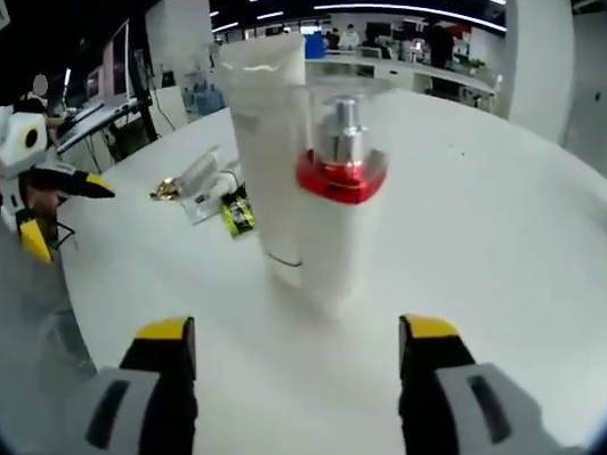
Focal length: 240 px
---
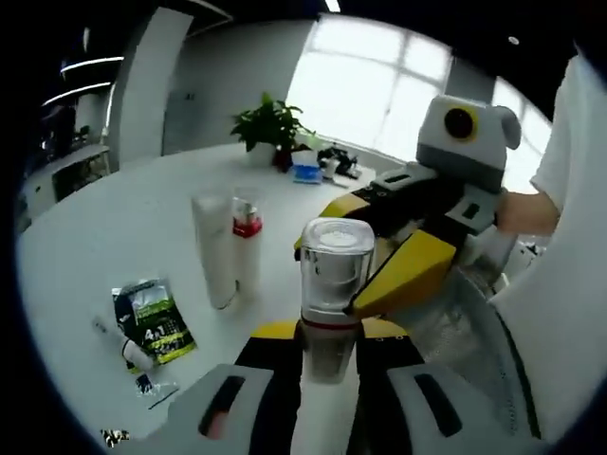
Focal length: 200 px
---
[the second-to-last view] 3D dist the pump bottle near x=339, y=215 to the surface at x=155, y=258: 23.2 centimeters
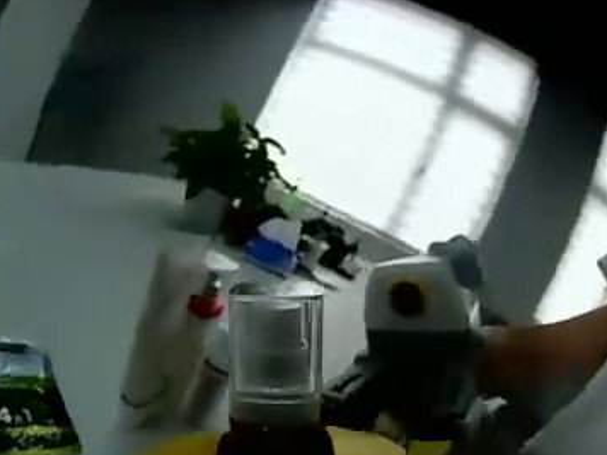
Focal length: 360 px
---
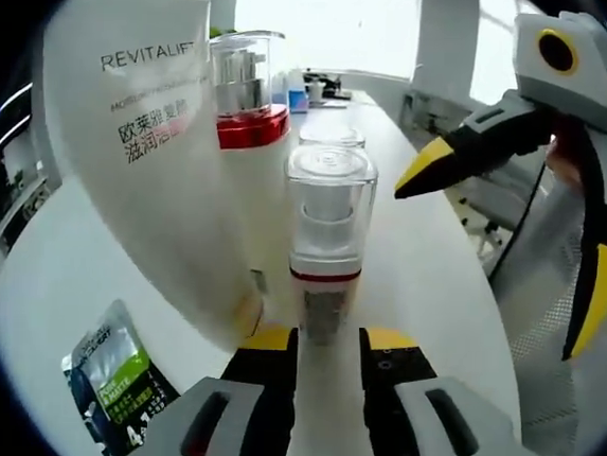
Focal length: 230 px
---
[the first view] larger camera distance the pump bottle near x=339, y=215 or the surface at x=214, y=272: the surface at x=214, y=272
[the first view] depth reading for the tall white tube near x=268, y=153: 12.4 centimeters
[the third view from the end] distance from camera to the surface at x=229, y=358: 19.6 centimeters
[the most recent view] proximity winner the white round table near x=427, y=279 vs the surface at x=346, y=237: the surface at x=346, y=237
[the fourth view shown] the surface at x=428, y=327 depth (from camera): 14.0 centimeters
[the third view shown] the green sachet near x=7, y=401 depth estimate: 20.5 centimeters
